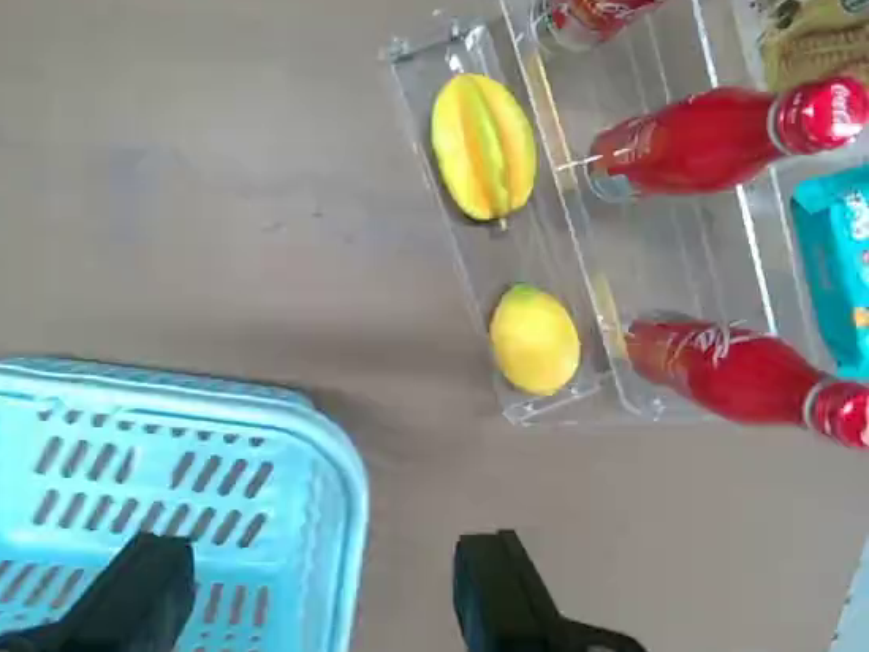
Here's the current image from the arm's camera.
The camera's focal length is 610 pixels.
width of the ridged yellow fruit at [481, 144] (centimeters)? It's about 7.2 cm across.
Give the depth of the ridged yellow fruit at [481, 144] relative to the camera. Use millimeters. Roughly 424 mm.
